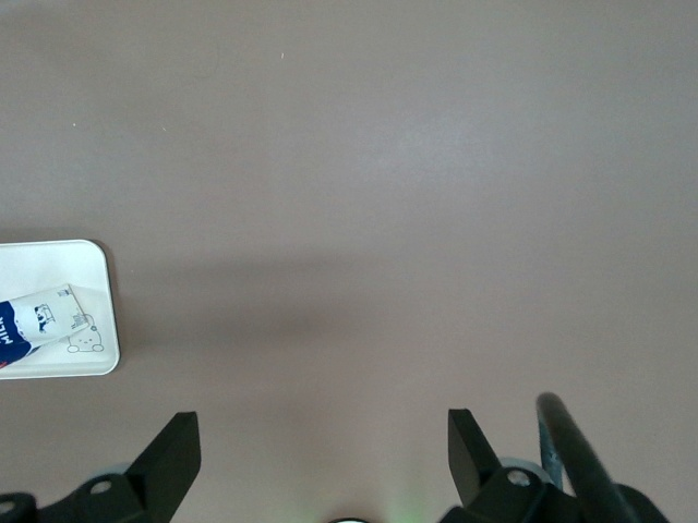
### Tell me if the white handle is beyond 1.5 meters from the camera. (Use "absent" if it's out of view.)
absent

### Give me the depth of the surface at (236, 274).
Looks like 0.652 meters.

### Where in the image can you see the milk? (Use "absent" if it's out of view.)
(33, 320)

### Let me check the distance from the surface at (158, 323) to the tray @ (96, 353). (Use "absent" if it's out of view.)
Roughly 0.115 meters in a straight line.

